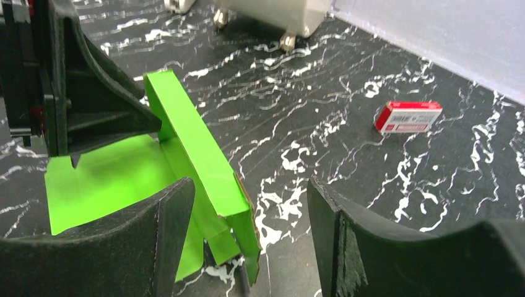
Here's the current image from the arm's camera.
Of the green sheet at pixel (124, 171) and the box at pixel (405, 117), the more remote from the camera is the box.
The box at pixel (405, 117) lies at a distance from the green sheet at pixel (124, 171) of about 31.8 centimetres.
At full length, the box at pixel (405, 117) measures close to 7.4 centimetres.
